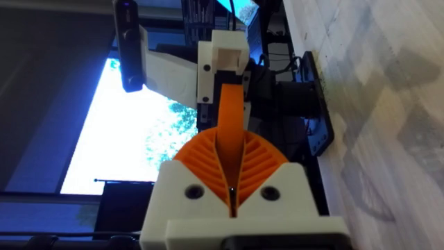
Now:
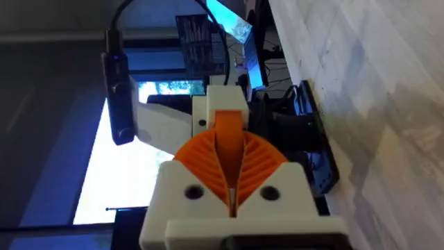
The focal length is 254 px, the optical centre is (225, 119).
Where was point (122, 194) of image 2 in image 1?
[111, 168]
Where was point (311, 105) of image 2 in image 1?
[313, 73]
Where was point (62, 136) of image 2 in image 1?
[55, 106]
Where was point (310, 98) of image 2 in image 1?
[313, 68]
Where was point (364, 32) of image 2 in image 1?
out of view
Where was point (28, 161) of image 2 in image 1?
[19, 128]
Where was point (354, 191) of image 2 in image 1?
[345, 149]
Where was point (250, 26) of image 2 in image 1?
[257, 6]
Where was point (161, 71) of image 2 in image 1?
hidden
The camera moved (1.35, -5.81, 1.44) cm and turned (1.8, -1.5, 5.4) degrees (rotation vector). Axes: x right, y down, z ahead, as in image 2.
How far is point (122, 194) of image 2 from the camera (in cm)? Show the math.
Match in image 1: (111, 168)
Lens distortion: small
With the camera's turn undone = (111, 168) rotated by (-1.8, 1.5, -5.4) degrees = (124, 186)
Disparity in y = 186 - 194 = -8 px, too small to triangulate
Estimated depth ≈ 219.2 cm
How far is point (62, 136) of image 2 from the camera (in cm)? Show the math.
Match in image 1: (55, 106)
Lens distortion: small
With the camera's turn undone = (55, 106) rotated by (-1.8, 1.5, -5.4) degrees = (64, 130)
Disparity in y = 130 - 136 = -6 px, too small to triangulate
Estimated depth ≈ 240.0 cm
